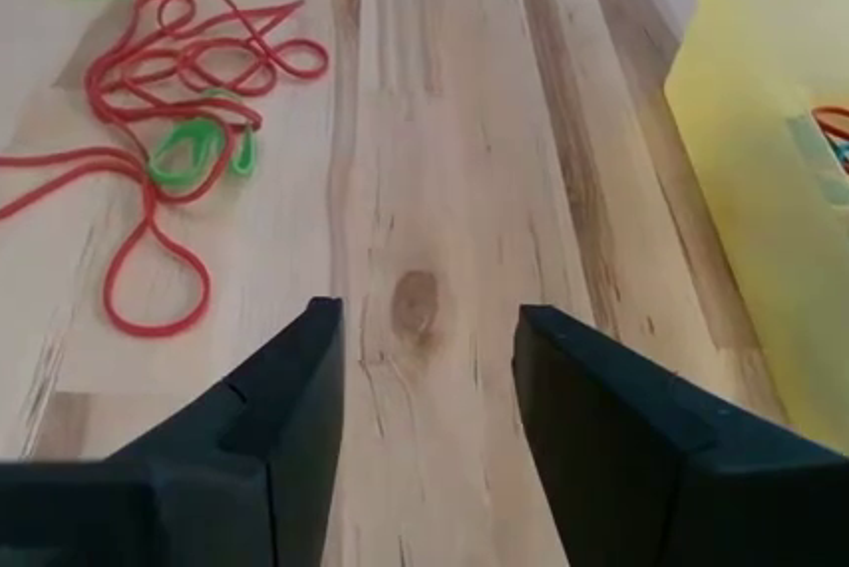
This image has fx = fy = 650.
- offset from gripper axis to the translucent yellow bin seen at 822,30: right 20.2 cm, up 2.9 cm
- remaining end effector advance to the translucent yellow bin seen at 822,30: 22.1 cm
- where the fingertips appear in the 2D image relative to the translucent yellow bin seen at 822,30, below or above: below
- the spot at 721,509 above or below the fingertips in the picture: below
